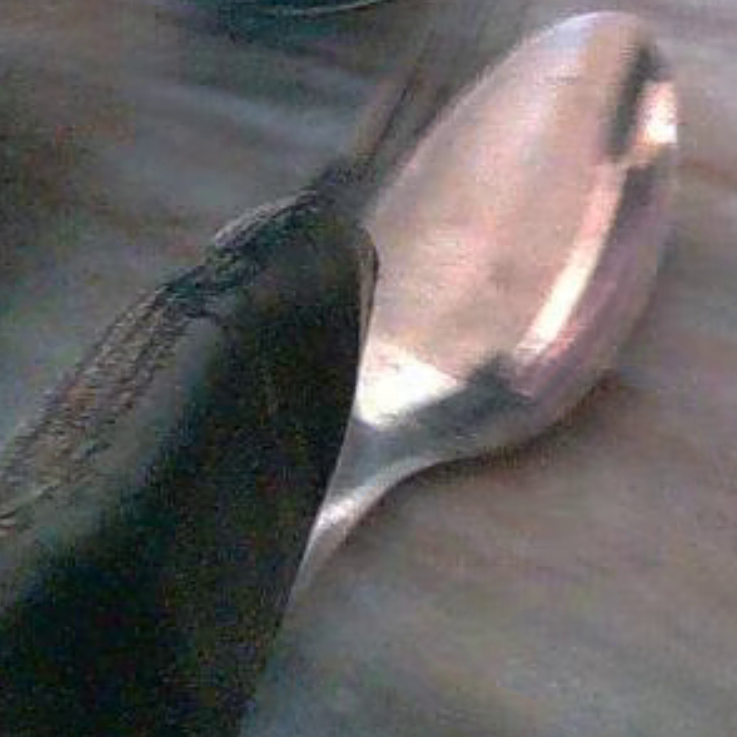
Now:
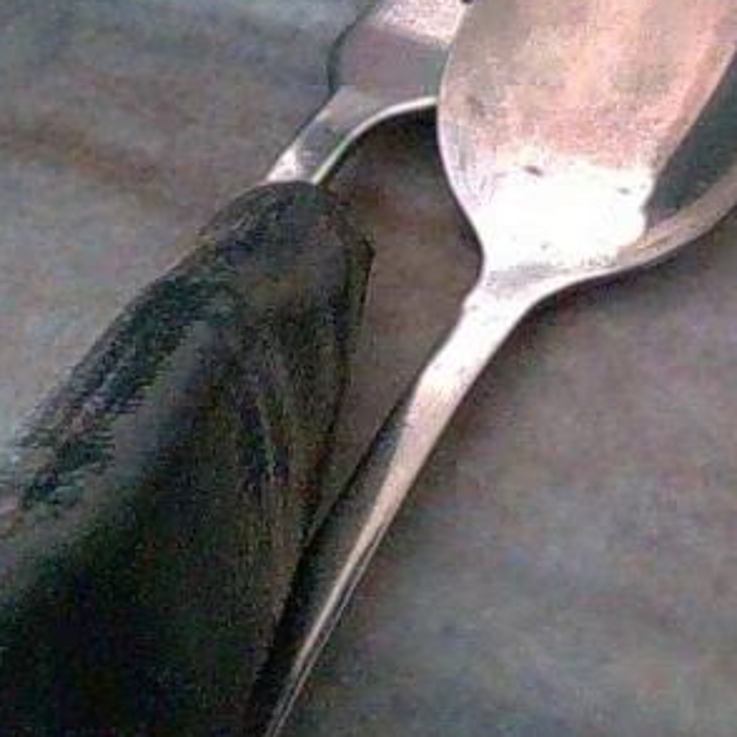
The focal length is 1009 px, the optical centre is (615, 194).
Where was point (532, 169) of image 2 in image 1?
moved
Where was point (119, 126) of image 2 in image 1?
hidden
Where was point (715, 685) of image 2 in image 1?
out of view
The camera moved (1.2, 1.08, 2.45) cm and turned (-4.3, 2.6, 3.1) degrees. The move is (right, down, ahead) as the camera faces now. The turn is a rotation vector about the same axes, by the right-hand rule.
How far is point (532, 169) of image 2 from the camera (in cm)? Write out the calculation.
In image 1: it moved, so can't triangulate
Depth: about 10.8 cm
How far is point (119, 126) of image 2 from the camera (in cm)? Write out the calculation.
In image 1: hidden, so can't triangulate
Depth: about 12.4 cm
